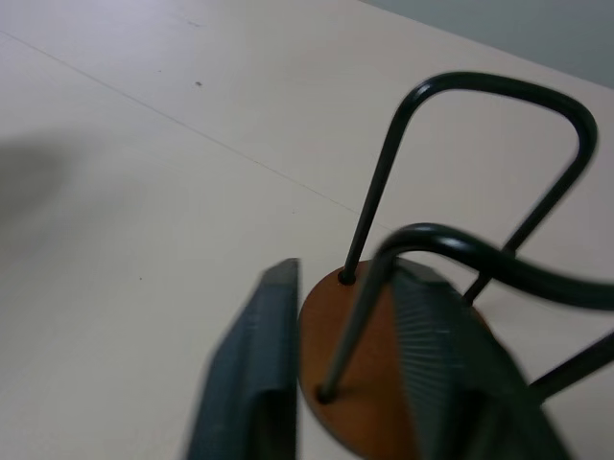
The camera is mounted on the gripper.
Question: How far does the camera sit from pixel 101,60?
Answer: 35.3 centimeters

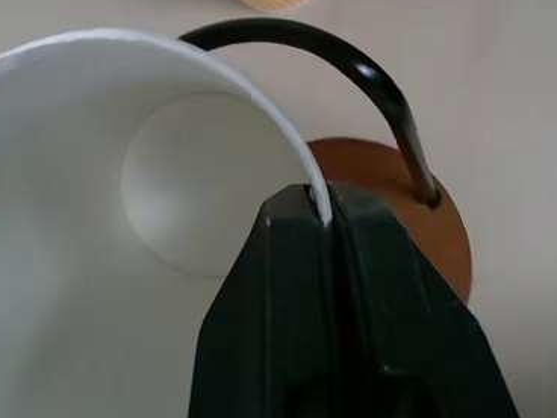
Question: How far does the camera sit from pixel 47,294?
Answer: 12.5 centimeters

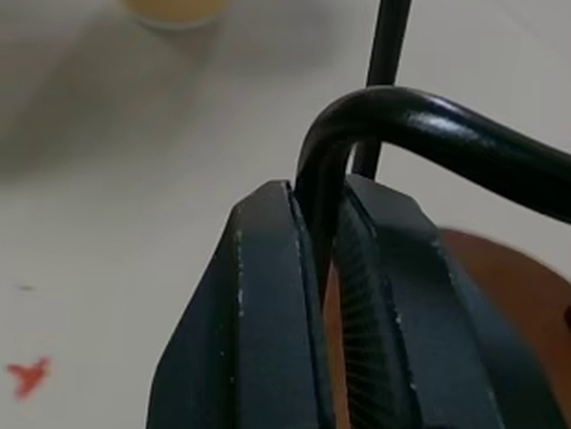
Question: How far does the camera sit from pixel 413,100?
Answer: 7.4 centimeters

